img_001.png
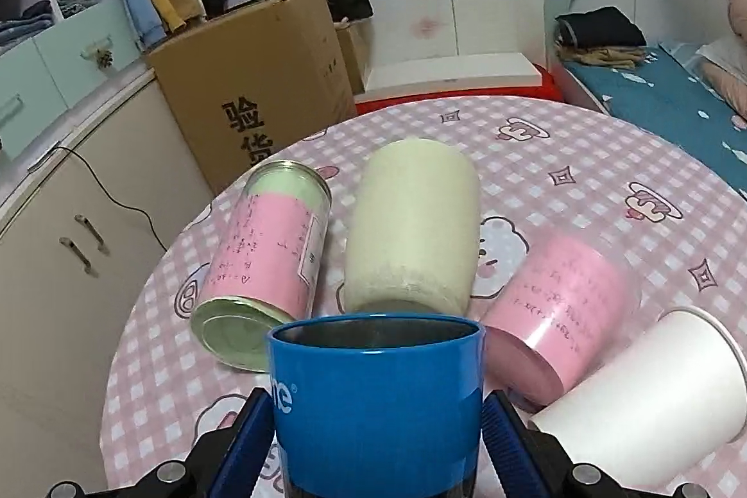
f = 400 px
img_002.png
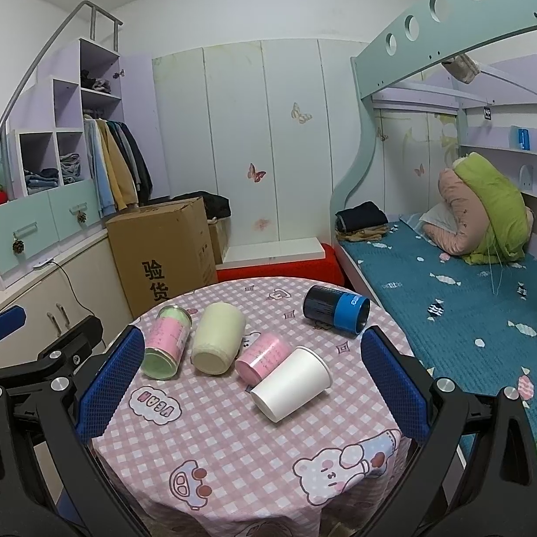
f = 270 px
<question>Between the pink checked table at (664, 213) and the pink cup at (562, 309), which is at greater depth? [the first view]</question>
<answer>pink checked table</answer>
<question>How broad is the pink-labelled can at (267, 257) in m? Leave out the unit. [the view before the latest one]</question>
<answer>0.063</answer>
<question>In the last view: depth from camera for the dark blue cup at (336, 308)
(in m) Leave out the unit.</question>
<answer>0.433</answer>
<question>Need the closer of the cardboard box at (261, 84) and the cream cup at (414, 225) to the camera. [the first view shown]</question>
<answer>cream cup</answer>
